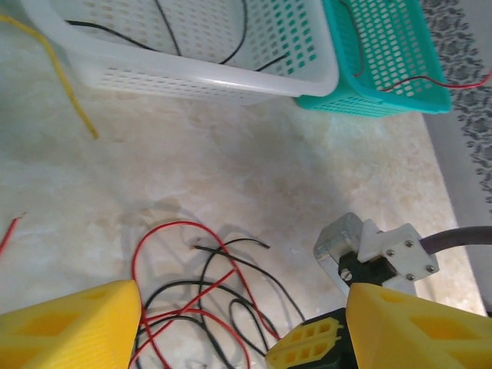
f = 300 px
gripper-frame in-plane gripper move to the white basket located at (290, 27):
5.2 cm right and 8.5 cm up.
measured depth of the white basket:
33.4 cm.
